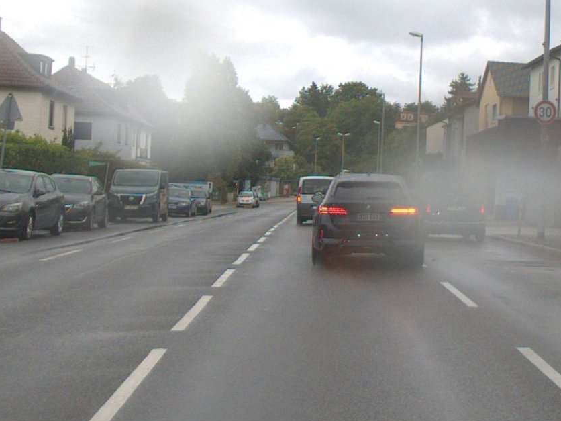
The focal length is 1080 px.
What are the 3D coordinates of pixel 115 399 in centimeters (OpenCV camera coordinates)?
(-105, 116, 711)

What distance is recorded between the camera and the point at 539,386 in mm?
7711

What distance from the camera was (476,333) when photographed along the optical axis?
1011 cm

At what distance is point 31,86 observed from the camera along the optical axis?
6289 centimetres

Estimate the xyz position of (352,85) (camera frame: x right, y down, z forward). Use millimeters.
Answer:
(1145, -1877, 17046)

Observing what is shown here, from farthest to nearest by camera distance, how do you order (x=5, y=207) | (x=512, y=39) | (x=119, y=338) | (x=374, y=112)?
(x=512, y=39) → (x=5, y=207) → (x=374, y=112) → (x=119, y=338)

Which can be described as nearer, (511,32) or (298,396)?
(298,396)

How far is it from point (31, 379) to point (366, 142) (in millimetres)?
9975

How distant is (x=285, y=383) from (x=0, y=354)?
277 centimetres

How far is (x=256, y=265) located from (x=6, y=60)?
5027 cm

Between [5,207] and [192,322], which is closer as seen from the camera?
[192,322]

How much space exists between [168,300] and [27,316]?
2016mm

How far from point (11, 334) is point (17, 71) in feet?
184

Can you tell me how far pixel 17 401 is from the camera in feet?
23.6

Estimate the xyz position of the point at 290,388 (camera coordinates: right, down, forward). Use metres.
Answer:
(0.07, 1.18, 7.64)

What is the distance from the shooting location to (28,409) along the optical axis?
7.00 m

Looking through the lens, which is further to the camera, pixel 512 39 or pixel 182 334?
pixel 512 39

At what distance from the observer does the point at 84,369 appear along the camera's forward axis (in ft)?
27.0

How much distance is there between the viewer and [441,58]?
28188 mm

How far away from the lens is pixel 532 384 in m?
7.90

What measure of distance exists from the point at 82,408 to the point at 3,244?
1604 cm

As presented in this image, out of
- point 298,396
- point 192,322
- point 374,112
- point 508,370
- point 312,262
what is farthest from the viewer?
point 312,262

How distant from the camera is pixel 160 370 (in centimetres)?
814
